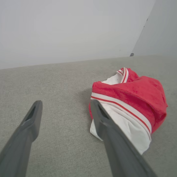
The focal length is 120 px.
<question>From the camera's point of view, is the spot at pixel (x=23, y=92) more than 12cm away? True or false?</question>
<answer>true</answer>
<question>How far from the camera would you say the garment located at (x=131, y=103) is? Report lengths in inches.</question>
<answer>Depth: 10.4in.</answer>
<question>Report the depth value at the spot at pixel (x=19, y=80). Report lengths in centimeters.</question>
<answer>The spot at pixel (x=19, y=80) sits about 33.8cm away.</answer>
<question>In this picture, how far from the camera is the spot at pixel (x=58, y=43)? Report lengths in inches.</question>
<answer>21.1in or so.</answer>
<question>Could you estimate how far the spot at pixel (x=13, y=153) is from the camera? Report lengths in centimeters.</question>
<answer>5.5cm.</answer>
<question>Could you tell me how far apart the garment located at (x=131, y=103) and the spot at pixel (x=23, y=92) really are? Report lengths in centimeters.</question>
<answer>It comes to 26.6cm.</answer>
